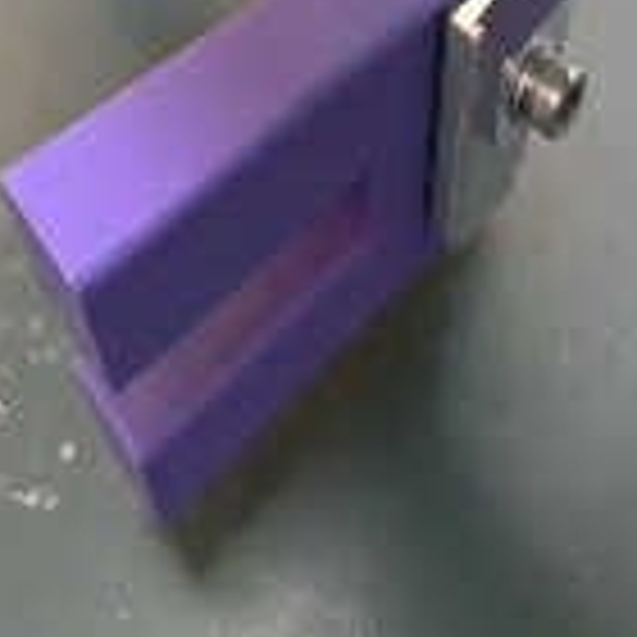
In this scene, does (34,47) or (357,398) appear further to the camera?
(34,47)

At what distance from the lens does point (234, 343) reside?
0.129m

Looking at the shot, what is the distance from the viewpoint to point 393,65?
0.115 metres

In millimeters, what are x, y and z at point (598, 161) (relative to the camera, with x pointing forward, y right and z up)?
(182, 74, 31)

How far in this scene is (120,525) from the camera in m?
0.155

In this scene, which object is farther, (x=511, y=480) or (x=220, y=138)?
(x=511, y=480)

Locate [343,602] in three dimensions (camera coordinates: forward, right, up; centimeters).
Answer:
(14.5, 0.5, -4.3)

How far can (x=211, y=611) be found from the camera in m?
0.146

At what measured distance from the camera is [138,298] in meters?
0.100

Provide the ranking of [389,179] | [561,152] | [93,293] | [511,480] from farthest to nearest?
1. [561,152]
2. [511,480]
3. [389,179]
4. [93,293]

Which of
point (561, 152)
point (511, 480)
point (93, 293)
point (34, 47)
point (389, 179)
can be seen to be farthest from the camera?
point (34, 47)

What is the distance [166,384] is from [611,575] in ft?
0.304

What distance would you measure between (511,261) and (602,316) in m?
0.024

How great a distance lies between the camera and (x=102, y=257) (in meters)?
0.093

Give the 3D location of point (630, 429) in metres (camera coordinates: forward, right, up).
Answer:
(0.153, 0.069, -0.019)

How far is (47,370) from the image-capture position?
0.559 feet

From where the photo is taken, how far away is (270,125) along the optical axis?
0.340 feet

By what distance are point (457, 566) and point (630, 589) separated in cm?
3.5

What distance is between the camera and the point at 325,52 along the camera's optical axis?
0.110m

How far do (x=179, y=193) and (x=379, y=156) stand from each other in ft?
0.136

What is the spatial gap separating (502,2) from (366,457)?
0.251ft

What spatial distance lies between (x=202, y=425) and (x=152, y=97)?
0.045m

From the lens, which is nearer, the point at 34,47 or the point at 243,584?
the point at 243,584
